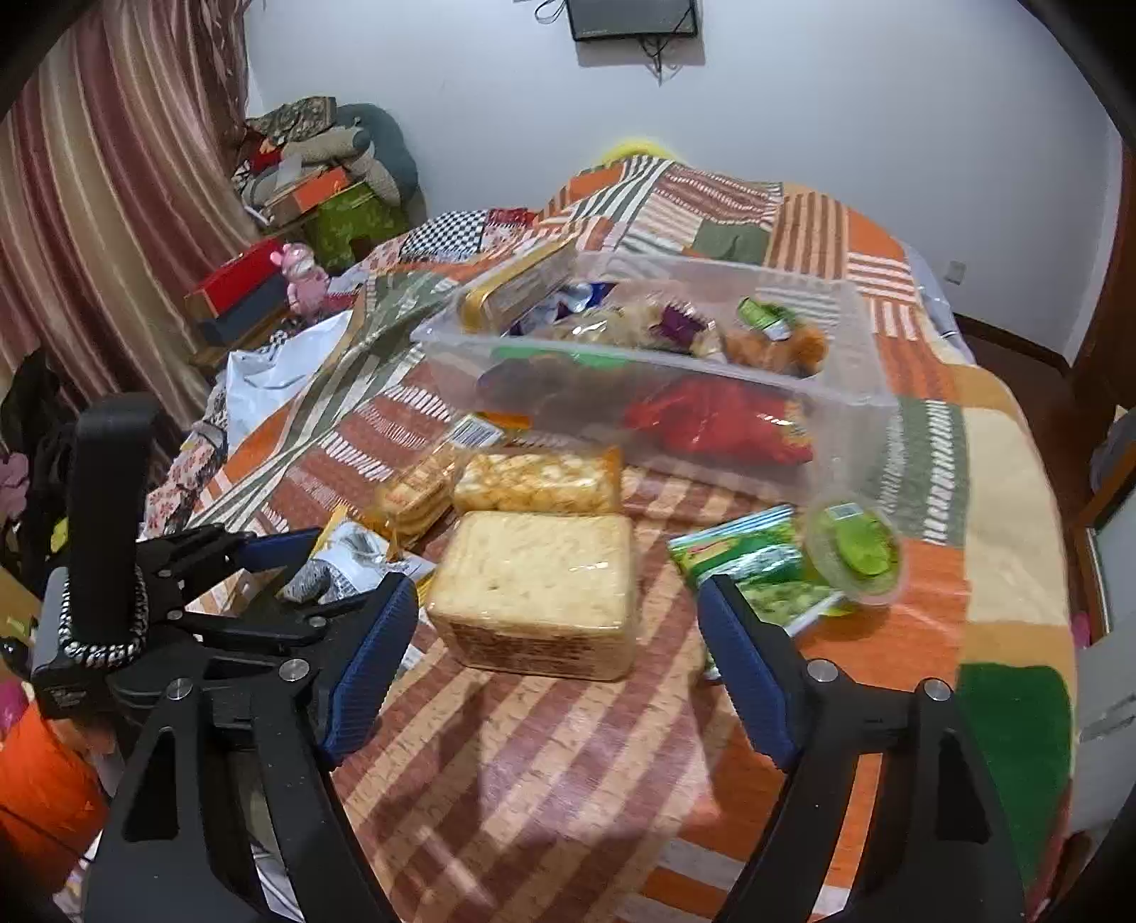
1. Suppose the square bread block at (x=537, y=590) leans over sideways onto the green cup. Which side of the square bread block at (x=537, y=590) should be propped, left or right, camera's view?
right
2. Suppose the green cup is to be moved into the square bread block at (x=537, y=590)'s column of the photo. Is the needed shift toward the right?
no
